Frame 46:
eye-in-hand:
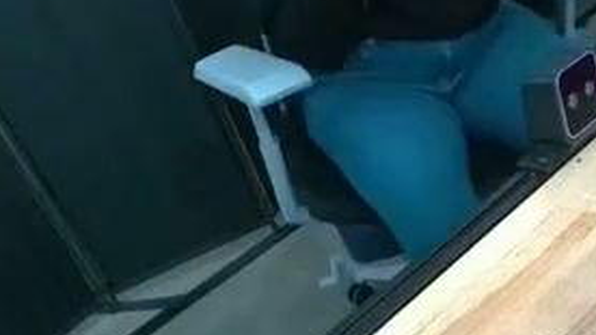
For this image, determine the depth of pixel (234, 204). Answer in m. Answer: 2.05m.
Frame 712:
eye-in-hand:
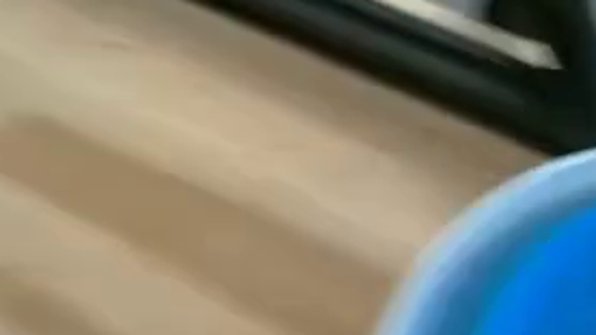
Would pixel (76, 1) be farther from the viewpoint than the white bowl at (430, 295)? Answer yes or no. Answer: Yes.
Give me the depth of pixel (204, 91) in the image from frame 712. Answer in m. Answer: 0.28m.
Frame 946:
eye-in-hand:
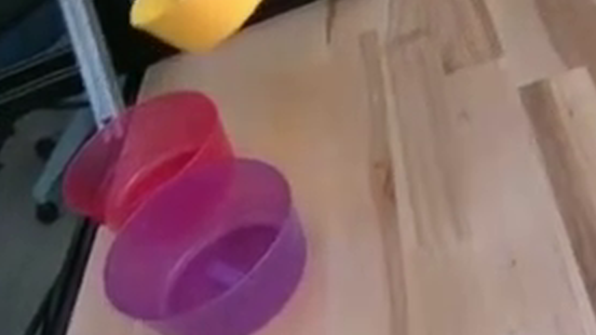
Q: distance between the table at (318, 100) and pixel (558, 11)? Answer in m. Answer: 0.19m.
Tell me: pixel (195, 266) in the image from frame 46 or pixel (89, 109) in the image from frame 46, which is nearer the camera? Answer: Pixel (89, 109) in the image from frame 46.
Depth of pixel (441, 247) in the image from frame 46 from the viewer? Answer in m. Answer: 0.38m.
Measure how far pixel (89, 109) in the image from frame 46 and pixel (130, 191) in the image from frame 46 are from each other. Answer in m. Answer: 0.23m.
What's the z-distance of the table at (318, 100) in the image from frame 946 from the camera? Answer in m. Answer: 0.55m.
